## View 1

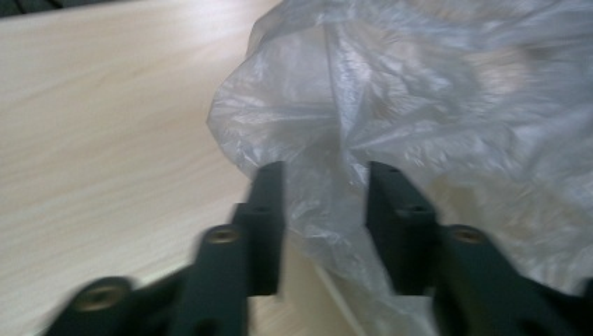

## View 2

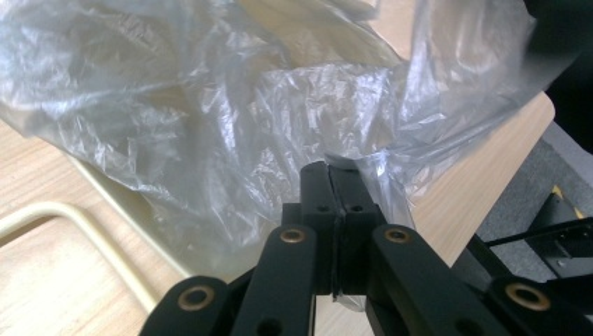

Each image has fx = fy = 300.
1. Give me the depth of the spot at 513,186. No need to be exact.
1318 mm
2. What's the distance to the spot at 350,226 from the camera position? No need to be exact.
80 mm
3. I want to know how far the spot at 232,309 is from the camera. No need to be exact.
58 mm
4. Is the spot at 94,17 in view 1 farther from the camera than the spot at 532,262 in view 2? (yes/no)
no
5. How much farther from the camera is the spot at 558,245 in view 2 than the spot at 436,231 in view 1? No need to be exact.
1176 mm
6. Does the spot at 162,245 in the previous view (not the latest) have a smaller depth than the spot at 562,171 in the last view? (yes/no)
yes
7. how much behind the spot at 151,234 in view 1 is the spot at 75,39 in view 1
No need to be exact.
70 mm
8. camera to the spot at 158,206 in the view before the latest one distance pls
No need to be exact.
266 mm
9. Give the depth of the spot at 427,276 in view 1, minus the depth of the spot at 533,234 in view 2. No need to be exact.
-1181 mm
